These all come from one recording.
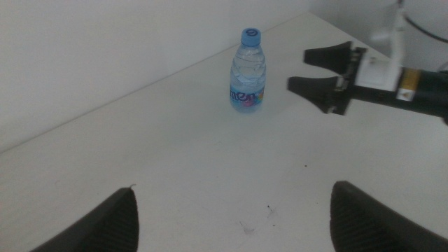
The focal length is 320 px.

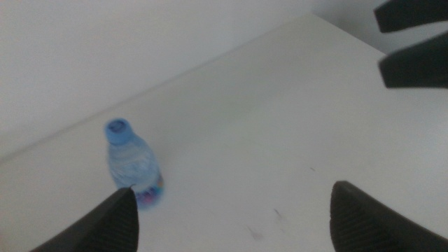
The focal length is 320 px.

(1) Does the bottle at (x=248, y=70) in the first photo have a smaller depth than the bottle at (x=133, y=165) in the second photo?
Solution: No.
